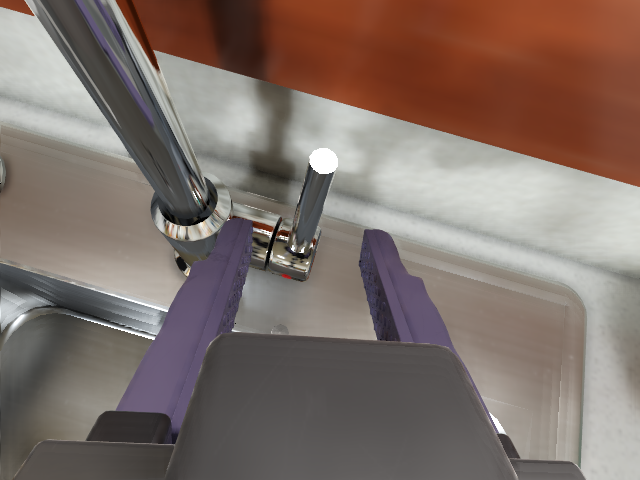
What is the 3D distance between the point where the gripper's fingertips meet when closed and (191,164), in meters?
0.058

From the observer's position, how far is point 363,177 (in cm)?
27.9

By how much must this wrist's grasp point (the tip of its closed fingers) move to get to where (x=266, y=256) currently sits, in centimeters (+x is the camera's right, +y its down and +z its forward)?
(-2.4, 0.8, 5.5)

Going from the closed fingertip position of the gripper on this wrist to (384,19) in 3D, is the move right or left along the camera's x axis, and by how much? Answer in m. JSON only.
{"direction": "right", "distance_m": 0.027}

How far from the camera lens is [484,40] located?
0.137 meters

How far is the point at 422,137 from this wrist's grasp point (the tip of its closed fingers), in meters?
0.100

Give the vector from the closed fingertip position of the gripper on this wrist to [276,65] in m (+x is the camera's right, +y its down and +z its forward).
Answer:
(-0.013, -0.076, 0.006)

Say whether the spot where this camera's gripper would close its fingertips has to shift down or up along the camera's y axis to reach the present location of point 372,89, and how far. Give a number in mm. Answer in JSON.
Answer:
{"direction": "up", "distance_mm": 65}

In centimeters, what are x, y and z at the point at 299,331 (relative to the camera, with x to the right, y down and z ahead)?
(-1.4, 6.1, 27.1)

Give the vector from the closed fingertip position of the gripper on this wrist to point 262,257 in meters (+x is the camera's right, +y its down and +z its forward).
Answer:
(-0.026, 0.009, 0.055)

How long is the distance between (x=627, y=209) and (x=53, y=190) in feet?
1.220

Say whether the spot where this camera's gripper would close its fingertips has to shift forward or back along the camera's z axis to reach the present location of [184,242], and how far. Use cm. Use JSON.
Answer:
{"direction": "forward", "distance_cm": 4.0}

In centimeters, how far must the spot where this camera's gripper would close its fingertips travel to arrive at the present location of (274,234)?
6.4

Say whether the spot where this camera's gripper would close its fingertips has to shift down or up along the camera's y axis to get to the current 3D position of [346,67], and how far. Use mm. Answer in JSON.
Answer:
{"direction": "up", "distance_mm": 71}

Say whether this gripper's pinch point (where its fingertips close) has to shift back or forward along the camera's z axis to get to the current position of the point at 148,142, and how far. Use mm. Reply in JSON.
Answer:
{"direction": "back", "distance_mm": 28}

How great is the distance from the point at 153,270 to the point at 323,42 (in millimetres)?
193

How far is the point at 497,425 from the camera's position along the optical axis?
26.3cm

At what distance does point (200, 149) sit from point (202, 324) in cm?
23.3

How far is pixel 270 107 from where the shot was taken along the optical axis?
23.5 cm

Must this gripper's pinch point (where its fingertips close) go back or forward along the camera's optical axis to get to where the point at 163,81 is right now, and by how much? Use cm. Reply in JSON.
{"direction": "back", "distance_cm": 4.0}
